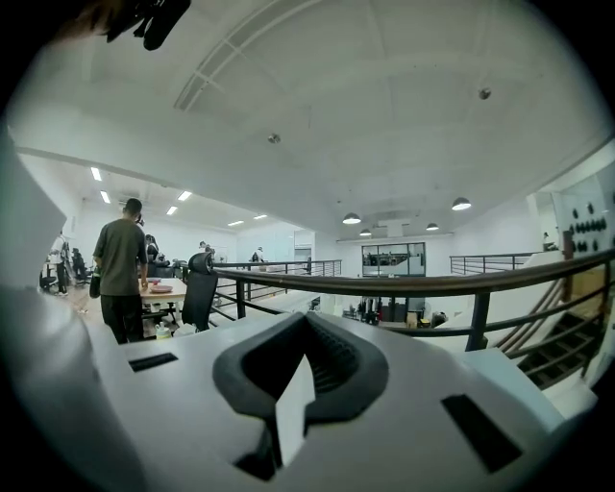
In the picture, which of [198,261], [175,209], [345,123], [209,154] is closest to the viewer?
[198,261]

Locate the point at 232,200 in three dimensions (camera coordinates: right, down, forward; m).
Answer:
(-1.510, -0.838, 2.602)

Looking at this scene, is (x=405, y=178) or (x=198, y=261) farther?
(x=405, y=178)

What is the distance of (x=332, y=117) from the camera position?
2.15 meters

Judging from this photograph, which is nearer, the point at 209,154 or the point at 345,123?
the point at 209,154

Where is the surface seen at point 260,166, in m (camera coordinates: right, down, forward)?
(-1.065, -1.698, 2.927)

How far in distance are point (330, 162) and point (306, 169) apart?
2.193ft

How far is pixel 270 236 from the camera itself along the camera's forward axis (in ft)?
18.35

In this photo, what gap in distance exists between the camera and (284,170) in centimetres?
347.6

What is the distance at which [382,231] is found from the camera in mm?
6145

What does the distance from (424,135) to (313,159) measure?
255.7 centimetres

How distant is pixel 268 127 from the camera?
7.658 ft

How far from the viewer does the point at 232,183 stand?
8.241 feet

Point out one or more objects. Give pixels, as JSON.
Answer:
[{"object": "wipe", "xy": [292, 407]}]

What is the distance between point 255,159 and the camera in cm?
276.0

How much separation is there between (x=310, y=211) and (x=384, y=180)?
2.51 m

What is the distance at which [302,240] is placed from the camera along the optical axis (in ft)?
18.45

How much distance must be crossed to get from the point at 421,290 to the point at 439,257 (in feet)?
22.38
